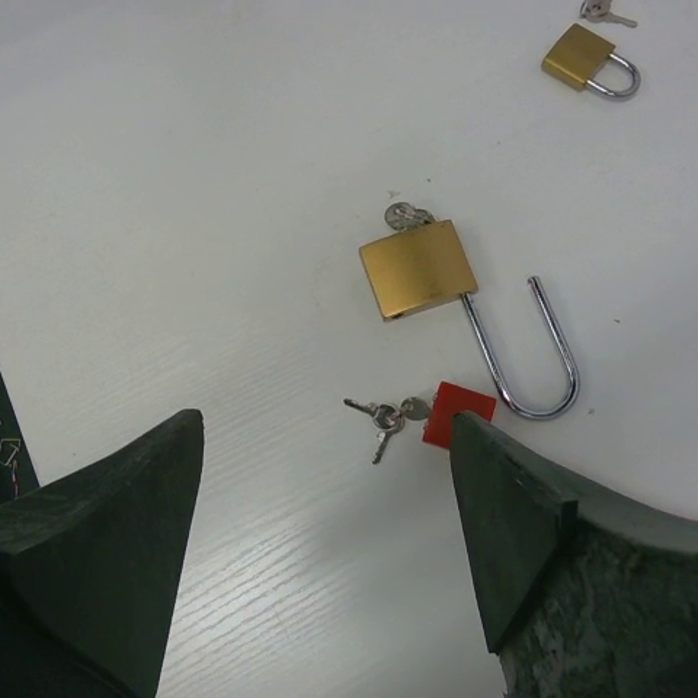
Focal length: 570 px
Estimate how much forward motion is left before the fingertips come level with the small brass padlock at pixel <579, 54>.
294 millimeters

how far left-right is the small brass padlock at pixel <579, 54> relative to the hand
159 millimeters right

